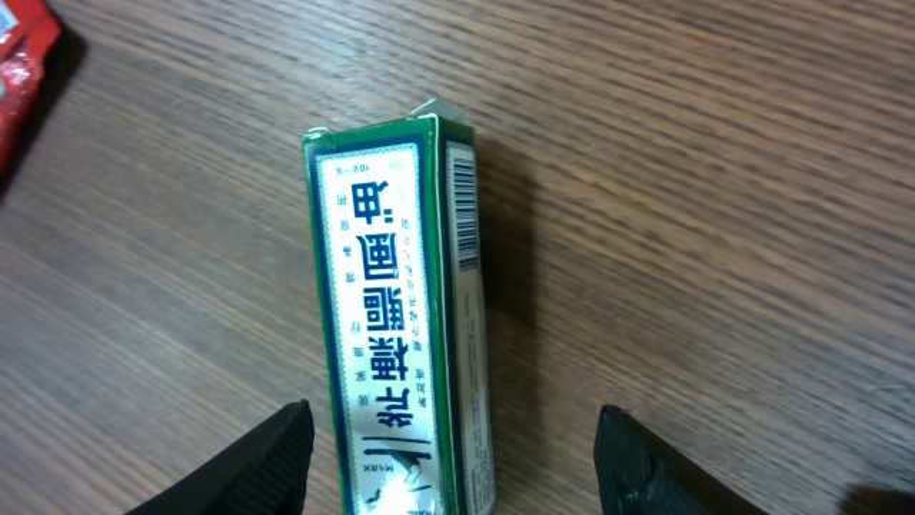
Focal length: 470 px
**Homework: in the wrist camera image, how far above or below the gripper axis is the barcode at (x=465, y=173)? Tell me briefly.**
Target offset 4.6 centimeters up.

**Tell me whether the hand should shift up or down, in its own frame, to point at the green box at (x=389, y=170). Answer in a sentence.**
Go up.

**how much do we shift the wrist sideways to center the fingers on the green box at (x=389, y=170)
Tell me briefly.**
Around 1.2 centimeters left.

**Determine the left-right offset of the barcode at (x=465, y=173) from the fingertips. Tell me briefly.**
For the barcode at (x=465, y=173): 0.3 centimeters right.

